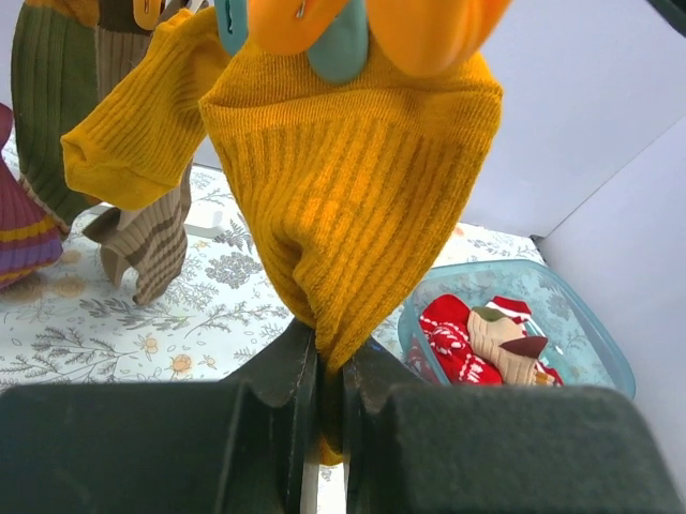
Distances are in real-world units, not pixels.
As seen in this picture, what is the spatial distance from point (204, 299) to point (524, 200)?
2.139ft

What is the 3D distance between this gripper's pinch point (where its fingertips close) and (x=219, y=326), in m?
0.357

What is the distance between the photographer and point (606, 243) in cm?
80.1

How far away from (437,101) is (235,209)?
544 millimetres

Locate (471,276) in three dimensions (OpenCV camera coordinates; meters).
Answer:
(0.212, 0.025, 0.652)

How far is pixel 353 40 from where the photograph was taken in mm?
89

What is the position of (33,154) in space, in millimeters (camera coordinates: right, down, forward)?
(-236, -83, 325)

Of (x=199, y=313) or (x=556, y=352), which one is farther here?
(x=556, y=352)

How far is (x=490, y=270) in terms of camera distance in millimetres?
660

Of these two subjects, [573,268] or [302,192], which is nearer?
[302,192]

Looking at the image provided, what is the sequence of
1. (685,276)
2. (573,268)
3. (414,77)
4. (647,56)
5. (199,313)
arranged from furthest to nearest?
(573,268)
(685,276)
(647,56)
(199,313)
(414,77)

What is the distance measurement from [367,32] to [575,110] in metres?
0.736

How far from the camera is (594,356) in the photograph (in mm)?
731

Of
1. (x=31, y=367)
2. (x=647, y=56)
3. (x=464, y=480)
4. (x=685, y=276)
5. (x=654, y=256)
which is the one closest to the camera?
(x=464, y=480)

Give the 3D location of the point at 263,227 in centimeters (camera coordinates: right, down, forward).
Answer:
(-1.7, -0.8, 10.0)

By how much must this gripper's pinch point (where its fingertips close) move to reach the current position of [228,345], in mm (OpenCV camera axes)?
(-116, 76, 317)

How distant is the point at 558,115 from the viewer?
683 mm

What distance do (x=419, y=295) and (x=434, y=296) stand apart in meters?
0.035

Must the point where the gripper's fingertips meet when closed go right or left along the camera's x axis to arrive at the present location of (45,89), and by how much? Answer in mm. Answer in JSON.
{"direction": "left", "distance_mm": 201}

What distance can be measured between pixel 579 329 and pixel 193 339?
26.27 inches

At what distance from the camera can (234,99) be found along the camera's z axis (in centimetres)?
9.8

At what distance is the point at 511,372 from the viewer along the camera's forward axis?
1.613 feet

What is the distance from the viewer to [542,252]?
931 mm

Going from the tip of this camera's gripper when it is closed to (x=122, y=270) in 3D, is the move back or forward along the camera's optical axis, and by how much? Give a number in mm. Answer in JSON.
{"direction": "forward", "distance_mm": 269}

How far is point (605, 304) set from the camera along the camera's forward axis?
0.783 metres

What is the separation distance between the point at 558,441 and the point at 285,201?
7.5cm

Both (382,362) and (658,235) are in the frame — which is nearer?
(382,362)
